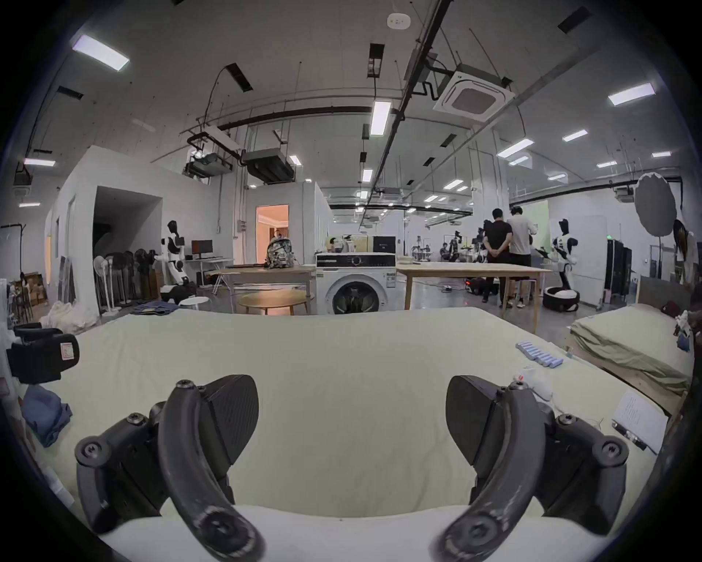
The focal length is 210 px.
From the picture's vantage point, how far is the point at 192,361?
483 millimetres

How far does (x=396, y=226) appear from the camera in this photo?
795.8cm

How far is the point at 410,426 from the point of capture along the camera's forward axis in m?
0.32

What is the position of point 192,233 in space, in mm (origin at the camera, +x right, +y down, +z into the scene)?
(-4367, -1315, 4549)

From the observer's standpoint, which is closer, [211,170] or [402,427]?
[402,427]

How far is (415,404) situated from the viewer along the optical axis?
38.0cm

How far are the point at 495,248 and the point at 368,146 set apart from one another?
6692mm

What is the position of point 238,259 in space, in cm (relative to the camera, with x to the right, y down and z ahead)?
(-351.5, -67.0, 587.1)

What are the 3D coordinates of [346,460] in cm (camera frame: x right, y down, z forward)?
(-0.7, 28.5, 25.1)

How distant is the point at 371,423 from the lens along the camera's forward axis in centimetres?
33.5

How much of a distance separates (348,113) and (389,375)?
700.0 cm

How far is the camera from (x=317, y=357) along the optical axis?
592 millimetres

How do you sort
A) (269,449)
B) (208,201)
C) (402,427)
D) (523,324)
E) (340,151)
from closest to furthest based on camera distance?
(269,449)
(402,427)
(523,324)
(208,201)
(340,151)

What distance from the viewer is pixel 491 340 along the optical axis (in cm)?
63.5

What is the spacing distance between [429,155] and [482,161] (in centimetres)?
303.0

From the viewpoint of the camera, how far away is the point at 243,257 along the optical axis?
6173 millimetres

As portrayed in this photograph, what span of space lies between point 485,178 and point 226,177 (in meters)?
8.25

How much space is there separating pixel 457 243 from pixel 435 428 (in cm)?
686.0

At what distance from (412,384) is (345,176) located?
29.845ft

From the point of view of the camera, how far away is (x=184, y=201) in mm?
4144

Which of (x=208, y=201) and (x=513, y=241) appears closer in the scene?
(x=513, y=241)

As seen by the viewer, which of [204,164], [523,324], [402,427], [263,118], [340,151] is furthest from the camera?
[340,151]

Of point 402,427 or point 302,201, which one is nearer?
point 402,427
